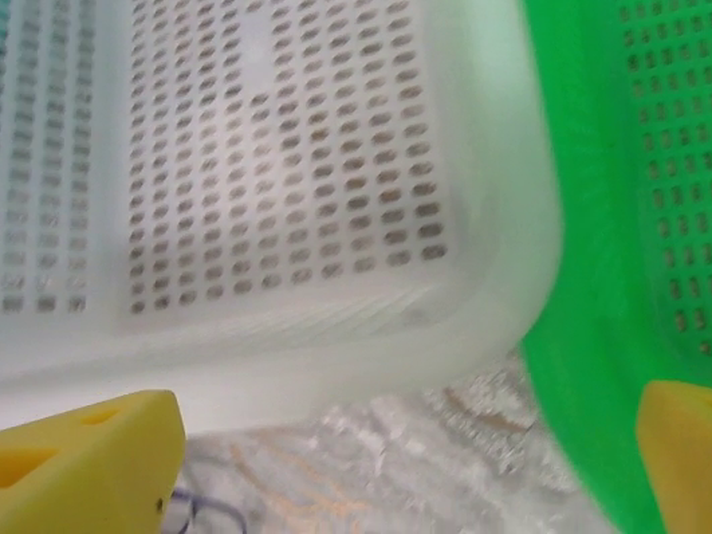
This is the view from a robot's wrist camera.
> where's the green basket near (680,4) from the tool tip, lateral vertical and depth
(Unit: mm)
right 115 / up 58 / forward 163
> How far is it from the fingertips to the white basket near (266,192) (mm)? Just the number.
183
